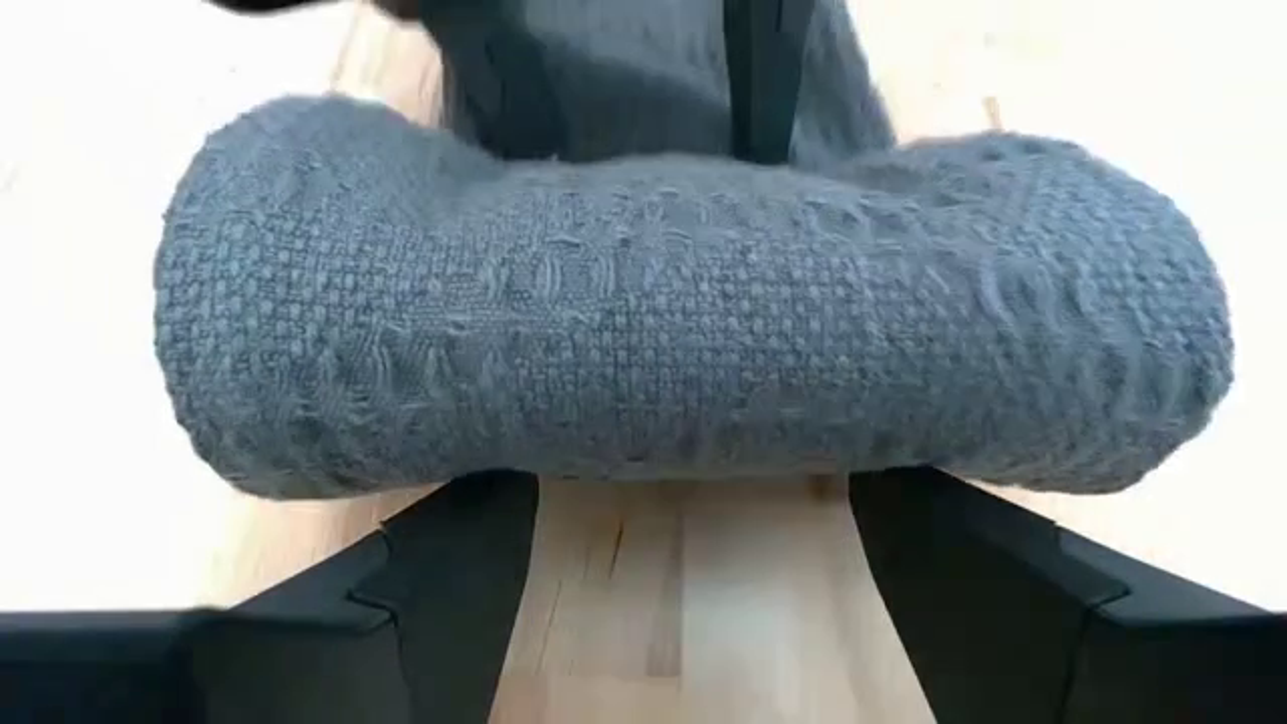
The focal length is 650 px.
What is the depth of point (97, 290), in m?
0.153
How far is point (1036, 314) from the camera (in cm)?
6.8
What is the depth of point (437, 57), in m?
0.191
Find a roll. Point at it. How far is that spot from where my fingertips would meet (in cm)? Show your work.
Where the fingertips would meet: at (708, 475), depth ~ 10.9 cm
Roll: at (684, 302), depth ~ 6.7 cm
Forward = object depth - fingertip depth = 6.7 - 10.9 = -4.2 cm
Right of the fingertips ~ -0.6 cm
Down from the fingertips ~ -2.5 cm
Total distance = sqrt(forward**2 + right**2 + down**2) = sqrt((-4.2)**2 + (-0.6)**2 + (-2.5)**2) = 4.9 cm
